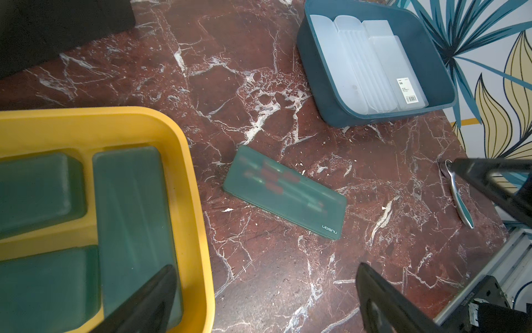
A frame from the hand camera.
How far away along the pointing direction is the carried green case at (266, 184) from the gripper fingertips?
Options: 110 mm | 68 mm | 177 mm
177 mm
Gripper aimed at the carried green case at (266, 184), within 30 mm?
Options: No | Yes
No
To center the yellow tray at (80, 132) on the gripper's axis, what sideways and vertical motion is required?
Options: 202 mm to the right / 26 mm down | 202 mm to the left / 26 mm up | 202 mm to the left / 26 mm down | 202 mm to the right / 26 mm up
202 mm to the left / 26 mm up
Advance the TCP 200 mm along its approach direction: would it remain short of the yellow tray?
Options: Yes | No
No
